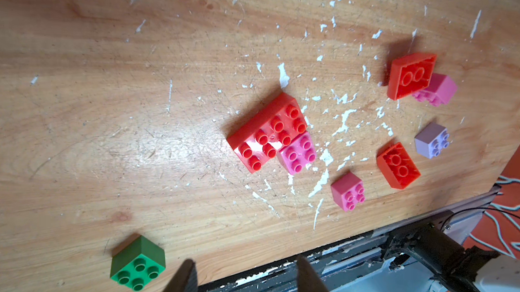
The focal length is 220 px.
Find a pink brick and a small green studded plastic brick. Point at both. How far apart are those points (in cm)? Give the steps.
Pink brick: at (347, 188), depth ≈ 26.1 cm
Small green studded plastic brick: at (138, 266), depth ≈ 18.0 cm
Difference across the image ≈ 21.5 cm
Depth difference = 26.1 - 18.0 = 8.1 cm
Total distance = √(difference across the image² + depth difference²) = √(21.5² + 8.1²) = 23.0 cm
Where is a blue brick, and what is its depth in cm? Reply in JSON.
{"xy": [432, 139], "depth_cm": 28.7}
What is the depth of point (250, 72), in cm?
17.2
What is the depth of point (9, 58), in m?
0.117
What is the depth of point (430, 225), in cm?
43.9
